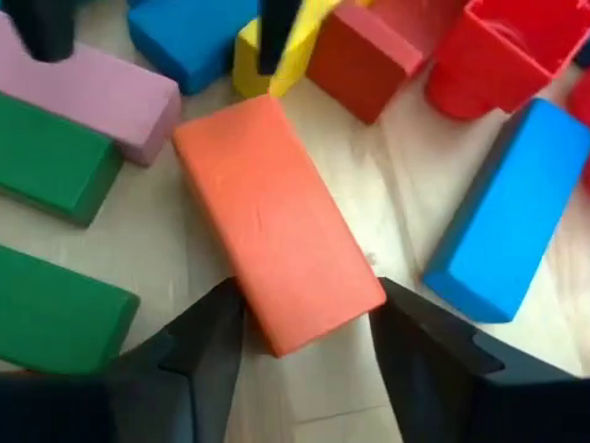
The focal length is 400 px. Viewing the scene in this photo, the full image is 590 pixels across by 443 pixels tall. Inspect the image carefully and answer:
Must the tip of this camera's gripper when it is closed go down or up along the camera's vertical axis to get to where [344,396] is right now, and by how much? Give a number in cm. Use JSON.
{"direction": "down", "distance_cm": 3.1}

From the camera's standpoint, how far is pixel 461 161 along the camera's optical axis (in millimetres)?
145

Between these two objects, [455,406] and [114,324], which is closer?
[455,406]

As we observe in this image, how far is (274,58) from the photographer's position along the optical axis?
7.6 cm

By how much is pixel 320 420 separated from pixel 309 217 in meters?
0.059

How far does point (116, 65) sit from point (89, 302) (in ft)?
0.225

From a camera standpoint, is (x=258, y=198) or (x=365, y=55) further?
(x=365, y=55)

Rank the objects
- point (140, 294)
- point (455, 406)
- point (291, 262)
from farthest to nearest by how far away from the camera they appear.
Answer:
point (140, 294)
point (291, 262)
point (455, 406)

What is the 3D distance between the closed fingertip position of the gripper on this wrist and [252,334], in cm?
2.1

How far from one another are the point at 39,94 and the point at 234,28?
0.200 feet

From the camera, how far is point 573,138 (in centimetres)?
13.8

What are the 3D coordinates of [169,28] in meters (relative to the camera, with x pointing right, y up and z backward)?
(-0.039, 0.060, -0.121)

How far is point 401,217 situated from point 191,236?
68 mm

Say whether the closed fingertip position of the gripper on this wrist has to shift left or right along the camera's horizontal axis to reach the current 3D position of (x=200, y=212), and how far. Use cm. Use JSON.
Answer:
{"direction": "left", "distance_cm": 3.2}

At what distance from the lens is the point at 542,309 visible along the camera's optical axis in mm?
135

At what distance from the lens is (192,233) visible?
0.392 feet

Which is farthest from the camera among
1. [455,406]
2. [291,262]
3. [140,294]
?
[140,294]

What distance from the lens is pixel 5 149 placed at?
0.333ft

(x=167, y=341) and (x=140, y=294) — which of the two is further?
(x=140, y=294)

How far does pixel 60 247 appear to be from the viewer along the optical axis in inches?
4.34

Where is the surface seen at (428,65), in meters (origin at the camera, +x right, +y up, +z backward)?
(0.050, 0.059, -0.154)

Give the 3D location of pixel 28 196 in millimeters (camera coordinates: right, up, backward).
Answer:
(-71, 7, -101)

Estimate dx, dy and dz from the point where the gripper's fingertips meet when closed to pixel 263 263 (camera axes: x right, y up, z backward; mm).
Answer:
(-10, 10, 20)

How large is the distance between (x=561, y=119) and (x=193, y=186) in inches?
4.89

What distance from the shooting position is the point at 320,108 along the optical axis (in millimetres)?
141

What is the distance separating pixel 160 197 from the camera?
12.1cm
